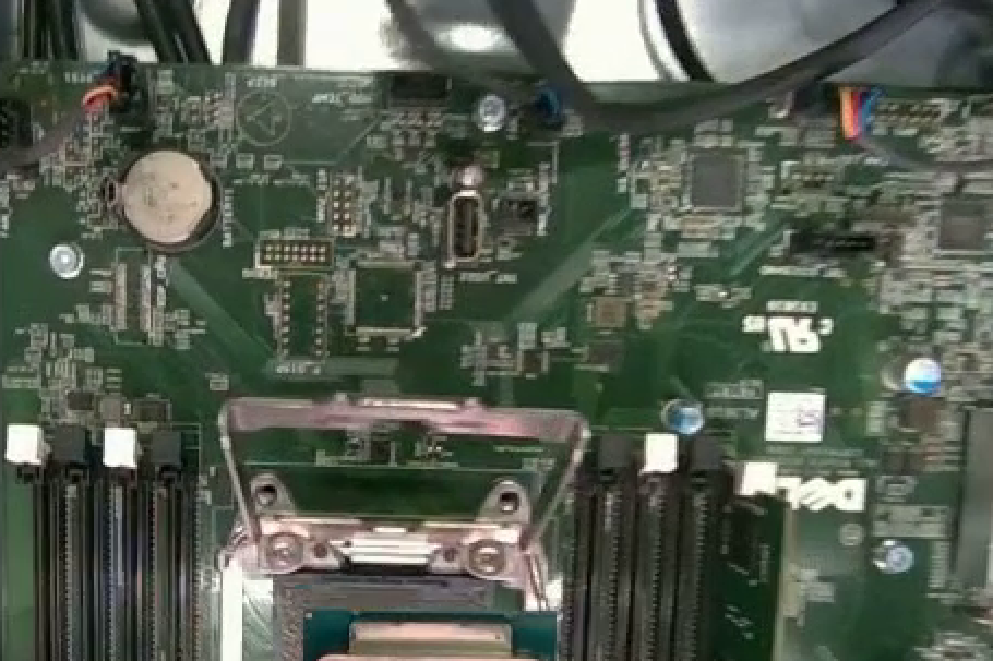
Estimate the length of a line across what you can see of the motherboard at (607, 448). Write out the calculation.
Actual size ~ 22.2 cm
Endpoints: (7, 448), (980, 448)
Size in pixels = 980 - 7 = 973 px
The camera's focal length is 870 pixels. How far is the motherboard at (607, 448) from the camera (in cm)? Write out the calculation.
Distance = focal length * actual size / size in pixels = 870 * 22.2 / 973 = 19.8 cm
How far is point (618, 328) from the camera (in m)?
0.20
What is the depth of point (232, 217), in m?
0.20
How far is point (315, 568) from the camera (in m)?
0.20
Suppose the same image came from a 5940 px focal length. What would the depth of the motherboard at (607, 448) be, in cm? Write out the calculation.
Distance = focal length * actual size / size in pixels = 5940 * 22.2 / 973 = 135.5 cm
